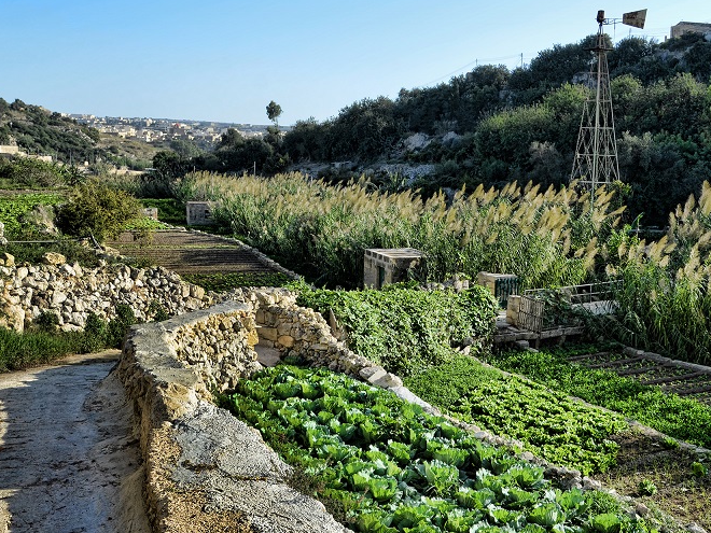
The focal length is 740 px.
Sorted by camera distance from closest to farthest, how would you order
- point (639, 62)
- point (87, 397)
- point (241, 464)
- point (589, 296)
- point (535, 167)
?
point (241, 464) < point (87, 397) < point (589, 296) < point (535, 167) < point (639, 62)

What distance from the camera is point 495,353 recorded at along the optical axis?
11.6m

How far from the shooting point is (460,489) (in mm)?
4968

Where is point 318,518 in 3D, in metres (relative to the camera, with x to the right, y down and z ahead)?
(-0.20, 1.39, 4.05)

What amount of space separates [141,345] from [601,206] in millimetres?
10109

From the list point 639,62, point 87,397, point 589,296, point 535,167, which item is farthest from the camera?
point 639,62

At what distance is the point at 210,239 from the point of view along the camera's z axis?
2468 centimetres

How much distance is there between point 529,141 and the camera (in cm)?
3731

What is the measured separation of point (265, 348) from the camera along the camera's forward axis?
984 centimetres

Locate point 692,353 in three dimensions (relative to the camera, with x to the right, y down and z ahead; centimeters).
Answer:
(509, 132, 1102)

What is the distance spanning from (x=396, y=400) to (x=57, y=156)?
6859cm

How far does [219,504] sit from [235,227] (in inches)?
901

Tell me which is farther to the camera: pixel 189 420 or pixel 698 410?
pixel 698 410

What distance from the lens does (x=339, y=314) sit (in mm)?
9708

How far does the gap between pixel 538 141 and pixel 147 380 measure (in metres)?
32.4

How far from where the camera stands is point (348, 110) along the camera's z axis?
5811 centimetres

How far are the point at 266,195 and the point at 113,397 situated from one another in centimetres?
1996

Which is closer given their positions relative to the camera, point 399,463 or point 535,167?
point 399,463

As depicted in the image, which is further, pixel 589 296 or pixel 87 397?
pixel 589 296

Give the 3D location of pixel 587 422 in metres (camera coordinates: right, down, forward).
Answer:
(2.47, 1.66, 7.79)

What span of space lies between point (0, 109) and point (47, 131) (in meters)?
9.14

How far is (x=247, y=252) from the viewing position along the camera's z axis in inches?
869

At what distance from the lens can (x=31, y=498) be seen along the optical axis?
5.15 m
